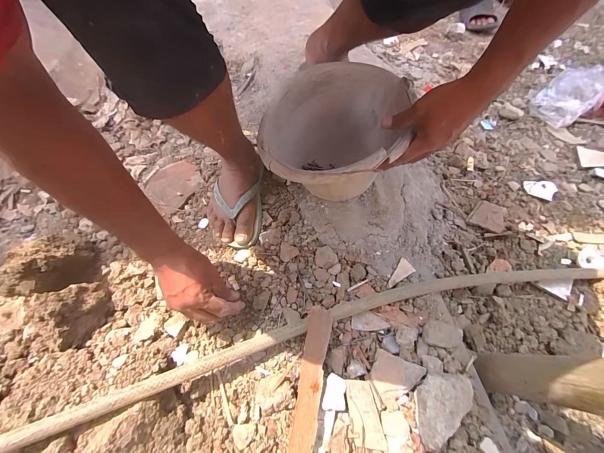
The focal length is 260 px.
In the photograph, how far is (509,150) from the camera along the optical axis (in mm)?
712

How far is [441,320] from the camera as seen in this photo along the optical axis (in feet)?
1.488

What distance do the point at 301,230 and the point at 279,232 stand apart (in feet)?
0.154

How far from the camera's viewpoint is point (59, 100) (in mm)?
283

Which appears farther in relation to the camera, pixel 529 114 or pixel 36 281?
pixel 529 114

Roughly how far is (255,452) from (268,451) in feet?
0.063

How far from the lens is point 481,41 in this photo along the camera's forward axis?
3.184ft

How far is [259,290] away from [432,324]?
0.995 ft

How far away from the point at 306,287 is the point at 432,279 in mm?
243

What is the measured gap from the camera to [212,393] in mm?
404

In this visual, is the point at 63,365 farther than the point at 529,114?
No

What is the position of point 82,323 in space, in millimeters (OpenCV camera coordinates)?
(-370, 163, 438)

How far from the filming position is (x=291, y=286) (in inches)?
19.14

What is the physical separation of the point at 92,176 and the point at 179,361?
30.9cm

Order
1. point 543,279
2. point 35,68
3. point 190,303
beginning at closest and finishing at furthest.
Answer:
point 35,68, point 190,303, point 543,279

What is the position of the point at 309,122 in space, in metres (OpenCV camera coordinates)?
(0.017, -0.239, 0.594)

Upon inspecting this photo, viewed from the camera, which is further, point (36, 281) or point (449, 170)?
point (449, 170)

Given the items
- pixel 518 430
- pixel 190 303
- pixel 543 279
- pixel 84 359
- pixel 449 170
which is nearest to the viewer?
pixel 190 303

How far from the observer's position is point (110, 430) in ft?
1.064

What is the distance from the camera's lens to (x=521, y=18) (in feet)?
0.928

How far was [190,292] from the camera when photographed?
0.357 metres

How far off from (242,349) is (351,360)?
173mm

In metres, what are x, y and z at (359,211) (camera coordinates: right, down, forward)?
(0.121, -0.031, 0.548)
